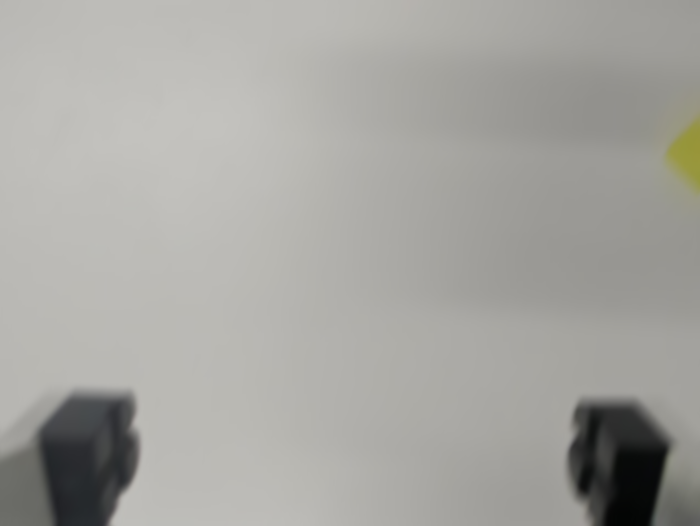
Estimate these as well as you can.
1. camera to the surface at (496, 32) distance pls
Roughly 382mm from the viewpoint.
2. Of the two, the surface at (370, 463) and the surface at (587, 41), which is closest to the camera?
I'd say the surface at (587, 41).
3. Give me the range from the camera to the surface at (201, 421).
I'd say 483mm.
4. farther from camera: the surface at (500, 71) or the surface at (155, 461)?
the surface at (155, 461)
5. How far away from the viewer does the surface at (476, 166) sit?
It's about 410mm away.
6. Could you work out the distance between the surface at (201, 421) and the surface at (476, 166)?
It's about 313mm.
